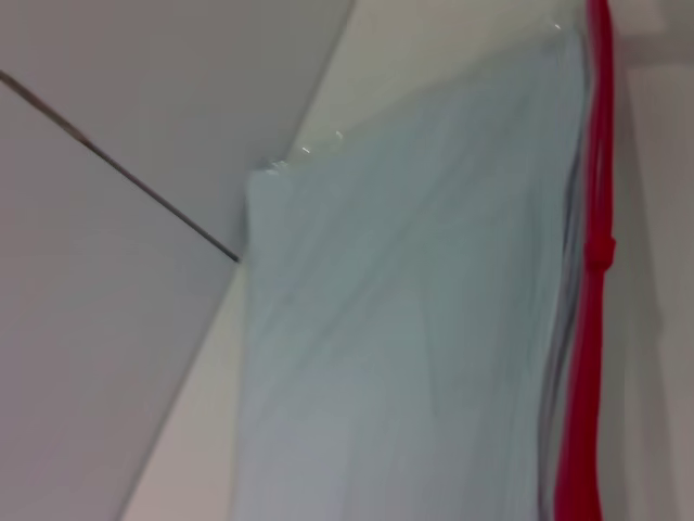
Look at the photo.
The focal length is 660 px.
depth margin the surface at (113, 482) over the bag seen at (401, 358) ... 0.052 meters.
the surface at (347, 426) camera depth ... 0.309 meters.
proximity winner the surface at (375, 277) vs the surface at (290, 168) ... The surface at (375, 277).
the surface at (184, 284) depth ... 0.393 meters.
estimated depth of the surface at (130, 119) ... 0.359 meters.
the surface at (100, 263) depth from viewpoint ... 0.351 meters.
the bag seen at (401, 358) / the surface at (130, 119) distance ... 0.194 meters.
